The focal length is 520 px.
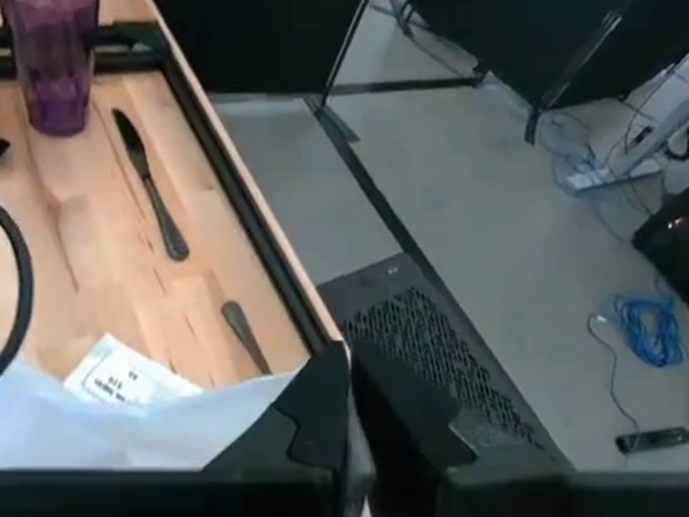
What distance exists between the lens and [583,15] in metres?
2.373

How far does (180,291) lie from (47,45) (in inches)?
10.31

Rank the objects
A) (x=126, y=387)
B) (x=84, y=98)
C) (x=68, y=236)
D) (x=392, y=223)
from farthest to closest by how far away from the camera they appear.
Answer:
(x=392, y=223)
(x=84, y=98)
(x=68, y=236)
(x=126, y=387)

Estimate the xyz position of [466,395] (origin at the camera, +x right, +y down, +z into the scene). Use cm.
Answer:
(18.4, 21.1, 81.5)

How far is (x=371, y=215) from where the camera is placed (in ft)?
6.016

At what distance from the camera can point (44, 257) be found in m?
0.458

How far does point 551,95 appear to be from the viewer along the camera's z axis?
2.615 m

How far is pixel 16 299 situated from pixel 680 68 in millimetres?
3991

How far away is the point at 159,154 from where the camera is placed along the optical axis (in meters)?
0.584

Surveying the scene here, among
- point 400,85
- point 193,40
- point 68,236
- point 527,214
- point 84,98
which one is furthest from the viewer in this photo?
point 400,85

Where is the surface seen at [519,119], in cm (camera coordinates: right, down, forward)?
(83.4, -66.9, 261.9)

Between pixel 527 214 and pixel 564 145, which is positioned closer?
pixel 527 214

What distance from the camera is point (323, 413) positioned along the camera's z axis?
0.235 feet

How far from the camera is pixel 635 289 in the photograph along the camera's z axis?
211.7cm

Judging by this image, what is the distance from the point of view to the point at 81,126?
0.556 meters

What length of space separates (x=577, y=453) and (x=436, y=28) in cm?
214.7

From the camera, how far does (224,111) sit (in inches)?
73.58

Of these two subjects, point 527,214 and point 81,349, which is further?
point 527,214

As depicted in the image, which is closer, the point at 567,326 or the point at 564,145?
the point at 567,326

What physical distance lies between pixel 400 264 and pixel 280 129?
45.85 inches

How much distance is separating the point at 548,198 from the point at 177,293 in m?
2.100

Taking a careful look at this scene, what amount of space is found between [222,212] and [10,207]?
8.25 inches

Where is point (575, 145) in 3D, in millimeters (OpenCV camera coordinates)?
(1113, -549, 2658)
